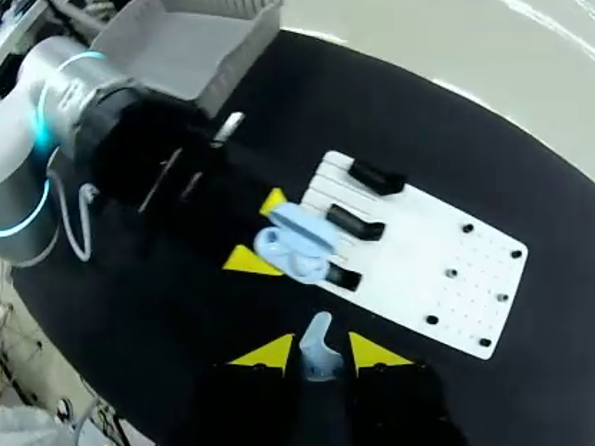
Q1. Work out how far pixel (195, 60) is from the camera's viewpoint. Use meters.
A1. 0.455 m.

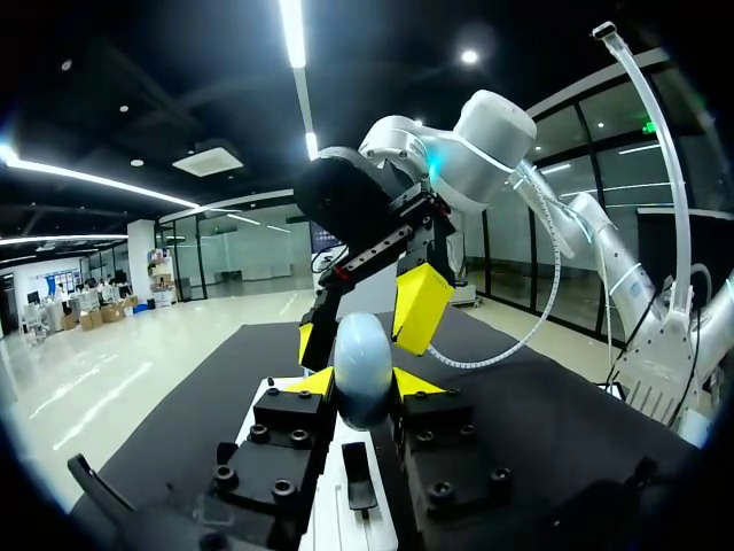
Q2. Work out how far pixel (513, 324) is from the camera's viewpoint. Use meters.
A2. 2.256 m.

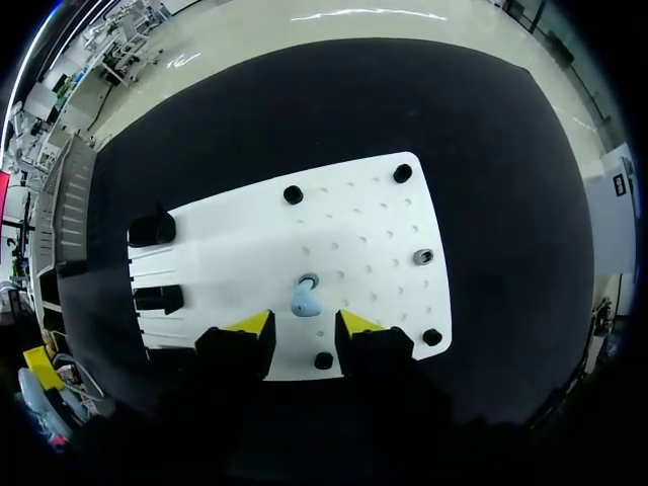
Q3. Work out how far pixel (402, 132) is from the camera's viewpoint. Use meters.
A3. 0.152 m.

